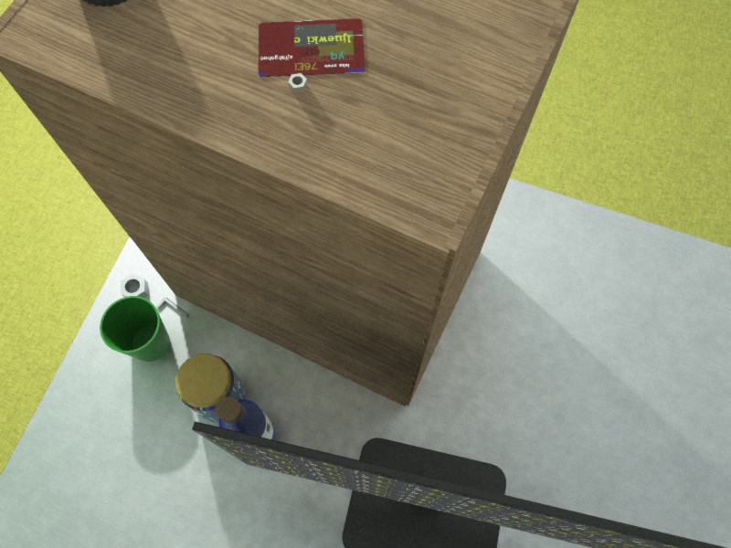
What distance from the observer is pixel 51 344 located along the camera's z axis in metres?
1.748

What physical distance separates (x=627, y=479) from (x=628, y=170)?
1138 millimetres

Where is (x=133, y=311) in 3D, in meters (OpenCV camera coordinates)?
(-0.357, 0.058, 1.057)

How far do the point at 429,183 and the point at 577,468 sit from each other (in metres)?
0.683

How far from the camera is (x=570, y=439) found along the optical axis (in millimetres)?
1045

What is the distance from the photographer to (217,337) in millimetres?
1105

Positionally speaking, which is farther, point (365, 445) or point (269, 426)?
point (365, 445)

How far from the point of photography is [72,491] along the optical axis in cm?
102.0

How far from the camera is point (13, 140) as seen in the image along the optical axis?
77.50 inches

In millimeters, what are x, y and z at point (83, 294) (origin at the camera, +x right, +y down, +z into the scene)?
(-738, 54, 1797)

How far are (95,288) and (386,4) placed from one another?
4.757 ft

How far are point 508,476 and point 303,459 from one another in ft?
1.569

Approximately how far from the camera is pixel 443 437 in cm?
104.7

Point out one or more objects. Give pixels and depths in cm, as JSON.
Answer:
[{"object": "bottle", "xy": [244, 417], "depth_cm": 86.4}]

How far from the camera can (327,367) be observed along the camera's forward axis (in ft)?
3.527

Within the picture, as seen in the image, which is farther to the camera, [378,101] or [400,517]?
[400,517]

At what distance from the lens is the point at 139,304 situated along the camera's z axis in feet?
3.410

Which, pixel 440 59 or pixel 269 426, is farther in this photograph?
pixel 269 426
